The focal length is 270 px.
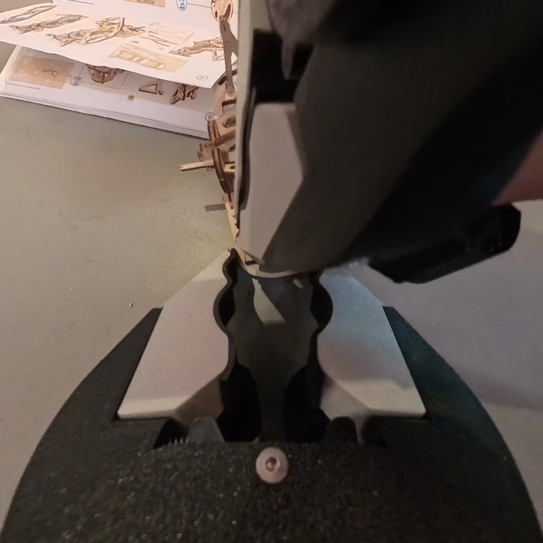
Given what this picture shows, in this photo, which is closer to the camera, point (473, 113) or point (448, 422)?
point (473, 113)

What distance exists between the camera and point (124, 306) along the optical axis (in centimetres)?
14.9

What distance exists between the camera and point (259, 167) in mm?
61

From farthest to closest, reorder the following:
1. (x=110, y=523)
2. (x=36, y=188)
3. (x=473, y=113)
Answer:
1. (x=36, y=188)
2. (x=110, y=523)
3. (x=473, y=113)

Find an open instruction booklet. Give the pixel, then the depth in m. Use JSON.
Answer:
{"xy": [96, 49], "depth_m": 0.166}

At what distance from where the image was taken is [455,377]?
0.069 meters

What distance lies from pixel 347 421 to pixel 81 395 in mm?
65

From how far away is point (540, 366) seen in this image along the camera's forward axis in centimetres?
13.2

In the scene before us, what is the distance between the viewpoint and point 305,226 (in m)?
0.043

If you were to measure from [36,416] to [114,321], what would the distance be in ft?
0.189

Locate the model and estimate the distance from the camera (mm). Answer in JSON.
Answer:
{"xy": [222, 155], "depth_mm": 128}

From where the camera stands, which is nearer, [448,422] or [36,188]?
[448,422]

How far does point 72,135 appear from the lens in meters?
0.183

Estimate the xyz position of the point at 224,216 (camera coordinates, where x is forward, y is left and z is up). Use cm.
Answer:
(16.3, 2.8, 3.3)

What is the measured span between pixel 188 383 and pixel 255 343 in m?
0.075

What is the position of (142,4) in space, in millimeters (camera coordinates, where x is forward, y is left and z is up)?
(204, 94, 196)

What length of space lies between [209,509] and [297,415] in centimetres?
9.6

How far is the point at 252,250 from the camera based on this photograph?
84 millimetres

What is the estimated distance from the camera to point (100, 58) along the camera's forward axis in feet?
0.528
